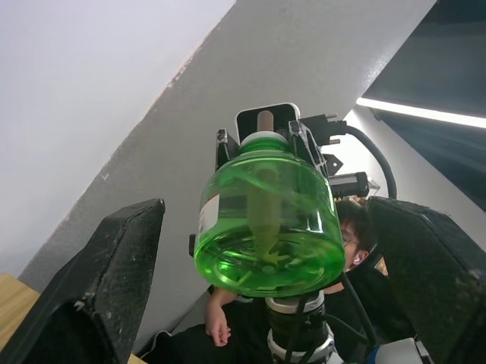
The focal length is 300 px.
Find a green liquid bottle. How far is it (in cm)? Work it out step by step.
Location: (269, 242)
Edge pixels: (200, 214), (336, 214)
Size in pixels = 336 - 200 = 136 px
Physical size ≈ 4.5 cm
Distance = focal length * physical size / size in pixels = 300 * 4.5 / 136 = 9.9 cm
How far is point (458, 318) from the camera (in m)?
0.06
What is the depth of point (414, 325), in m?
0.08
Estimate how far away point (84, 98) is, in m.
0.38
